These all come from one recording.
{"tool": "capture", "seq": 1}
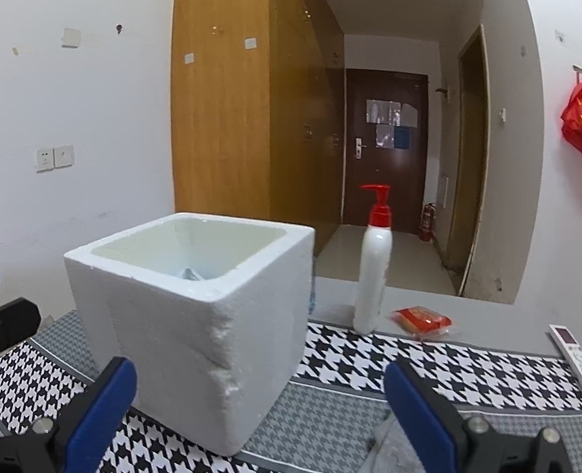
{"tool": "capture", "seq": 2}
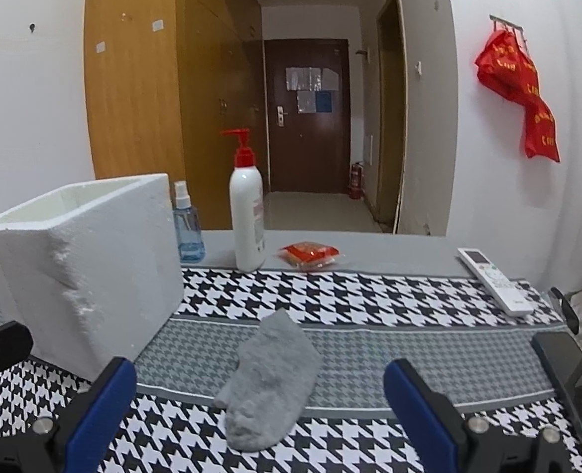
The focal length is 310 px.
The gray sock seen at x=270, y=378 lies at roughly 23.2cm from the camera.
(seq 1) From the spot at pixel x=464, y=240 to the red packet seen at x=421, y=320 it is 256.7cm.
